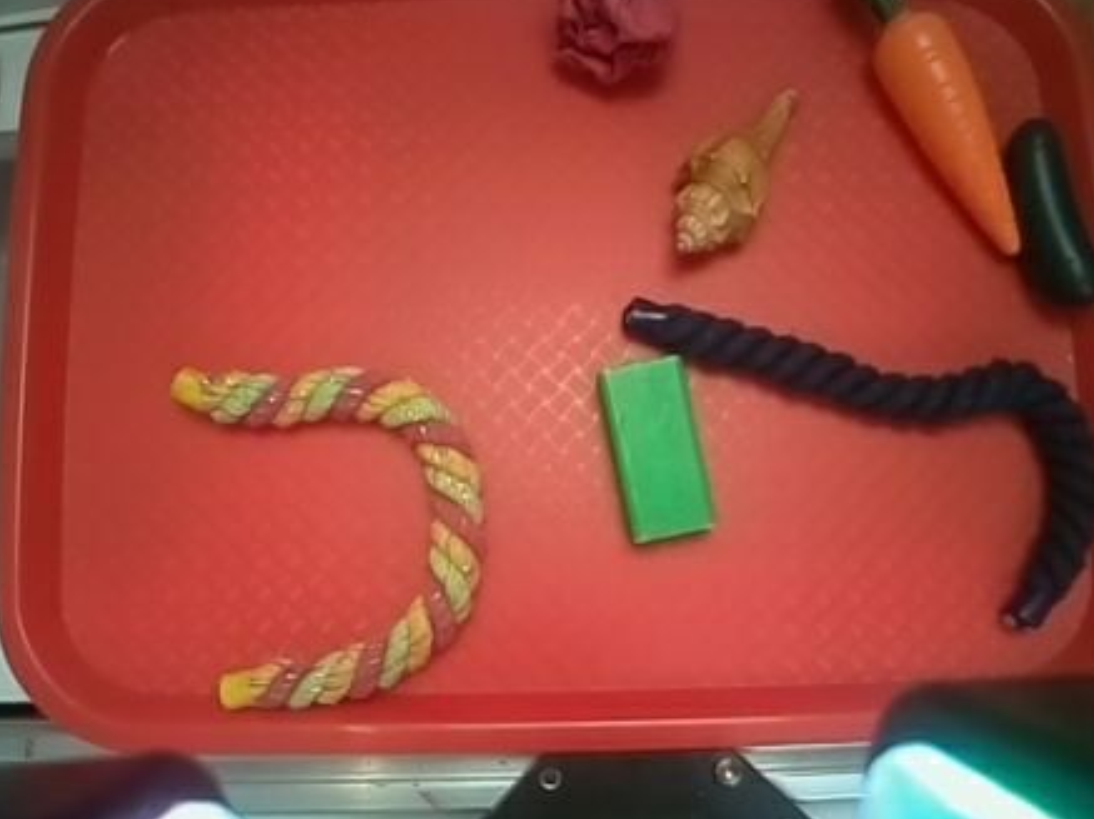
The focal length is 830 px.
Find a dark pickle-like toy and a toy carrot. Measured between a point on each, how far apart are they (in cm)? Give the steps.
Dark pickle-like toy: at (1055, 209), depth ≈ 28.2 cm
Toy carrot: at (937, 106), depth ≈ 28.7 cm
Difference in the image plane ≈ 5.5 cm
Depth difference = 28.7 - 28.2 = 0.5 cm
Total distance = √(difference in the image plane² + depth difference²) = √(5.5² + 0.5²) = 5.5 cm
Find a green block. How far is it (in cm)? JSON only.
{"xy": [659, 452], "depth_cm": 28.5}
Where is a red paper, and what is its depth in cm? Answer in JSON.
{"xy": [617, 6], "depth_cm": 28.8}
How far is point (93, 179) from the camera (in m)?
0.302
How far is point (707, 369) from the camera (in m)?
0.298
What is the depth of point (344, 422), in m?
0.296
